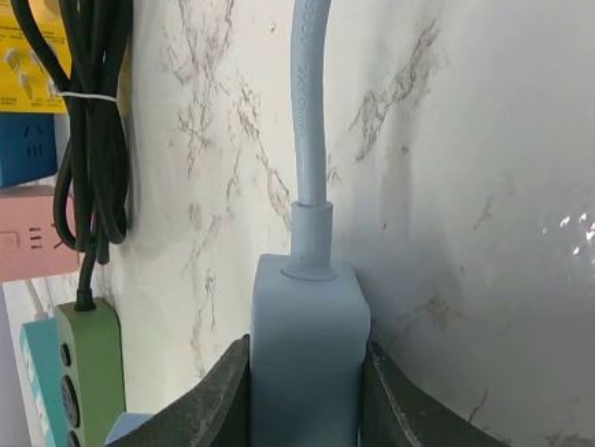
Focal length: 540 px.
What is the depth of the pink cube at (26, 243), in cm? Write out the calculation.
Actual size: about 6.4 cm
Edge pixels: (19, 189), (31, 278)
Size in pixels = sqrt((31 - 19)^2 + (278 - 189)^2) = 90 px
Depth = focal length * actual size / size in pixels = 540 * 6.4 / 90 = 38.4 cm
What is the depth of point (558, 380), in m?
0.111
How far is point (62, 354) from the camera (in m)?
0.359
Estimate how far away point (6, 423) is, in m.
0.810
